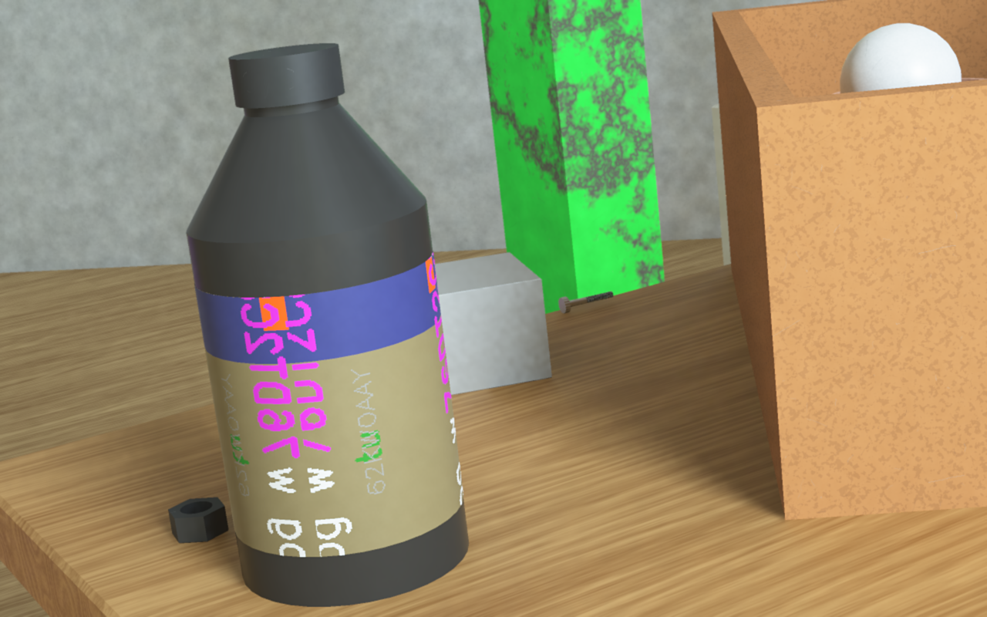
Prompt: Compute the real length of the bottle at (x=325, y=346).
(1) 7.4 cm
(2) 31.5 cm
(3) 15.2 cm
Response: 3

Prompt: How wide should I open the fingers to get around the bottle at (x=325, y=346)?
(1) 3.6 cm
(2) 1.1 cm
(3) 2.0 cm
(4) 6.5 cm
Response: 4

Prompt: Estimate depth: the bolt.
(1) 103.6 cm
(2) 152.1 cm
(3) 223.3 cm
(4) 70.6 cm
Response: 4

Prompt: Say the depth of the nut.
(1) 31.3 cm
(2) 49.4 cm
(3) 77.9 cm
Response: 2

